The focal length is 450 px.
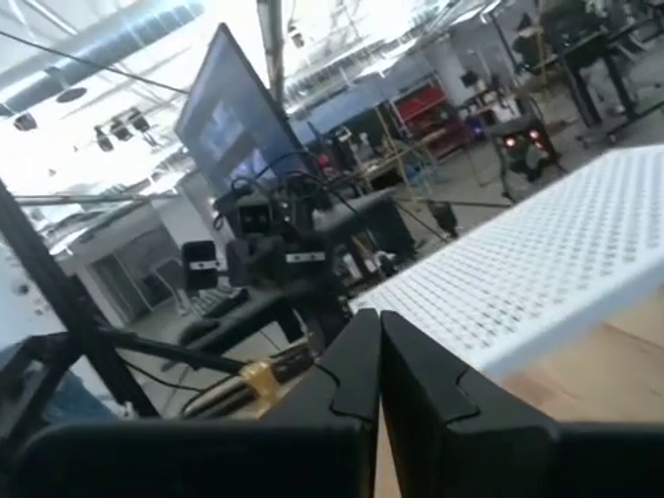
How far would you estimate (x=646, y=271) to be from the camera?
0.774 ft

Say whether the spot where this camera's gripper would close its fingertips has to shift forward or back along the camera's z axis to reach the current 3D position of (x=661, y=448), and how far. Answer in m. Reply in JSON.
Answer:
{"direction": "back", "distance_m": 0.074}

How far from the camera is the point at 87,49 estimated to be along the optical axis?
3.574m

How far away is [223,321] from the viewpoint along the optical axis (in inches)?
46.79

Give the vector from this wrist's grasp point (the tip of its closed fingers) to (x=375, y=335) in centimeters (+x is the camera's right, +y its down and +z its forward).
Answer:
(-0.3, -0.2, -2.1)

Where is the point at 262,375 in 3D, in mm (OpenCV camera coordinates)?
(-61, 111, 397)

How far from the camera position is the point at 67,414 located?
1705mm

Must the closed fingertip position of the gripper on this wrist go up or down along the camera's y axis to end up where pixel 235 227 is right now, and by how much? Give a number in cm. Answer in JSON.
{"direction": "up", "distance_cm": 4.7}

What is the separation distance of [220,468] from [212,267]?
57.4 centimetres

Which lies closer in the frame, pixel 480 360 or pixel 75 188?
pixel 480 360

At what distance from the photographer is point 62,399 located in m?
1.727

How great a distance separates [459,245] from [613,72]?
4.981 m

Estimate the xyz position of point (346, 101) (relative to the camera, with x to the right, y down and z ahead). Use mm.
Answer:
(160, -1594, 4896)

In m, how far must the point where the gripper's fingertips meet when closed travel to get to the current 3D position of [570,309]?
0.174

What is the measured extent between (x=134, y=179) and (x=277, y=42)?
1.988 metres

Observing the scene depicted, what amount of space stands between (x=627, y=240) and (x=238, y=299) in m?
1.127

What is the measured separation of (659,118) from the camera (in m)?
3.895

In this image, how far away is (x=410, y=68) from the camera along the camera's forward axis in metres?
4.976

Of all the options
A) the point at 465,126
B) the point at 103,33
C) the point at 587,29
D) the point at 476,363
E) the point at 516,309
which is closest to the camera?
the point at 476,363

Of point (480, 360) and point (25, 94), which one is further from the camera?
point (25, 94)

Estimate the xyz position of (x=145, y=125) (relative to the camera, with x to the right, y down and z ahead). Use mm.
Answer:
(-1896, -1262, 4624)

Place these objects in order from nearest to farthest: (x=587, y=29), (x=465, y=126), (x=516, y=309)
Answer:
(x=516, y=309) → (x=587, y=29) → (x=465, y=126)

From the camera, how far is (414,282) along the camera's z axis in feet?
1.341

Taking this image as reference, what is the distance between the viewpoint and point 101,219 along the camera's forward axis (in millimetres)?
4577

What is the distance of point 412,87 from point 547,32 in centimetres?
139.6

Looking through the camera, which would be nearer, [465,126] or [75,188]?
[75,188]

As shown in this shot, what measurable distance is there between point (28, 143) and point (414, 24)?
4.106m
